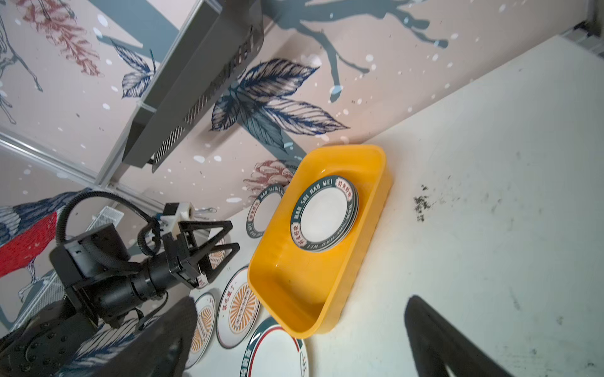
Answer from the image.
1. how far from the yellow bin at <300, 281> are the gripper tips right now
Approx. 39.8 cm
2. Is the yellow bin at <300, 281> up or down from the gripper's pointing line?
Down
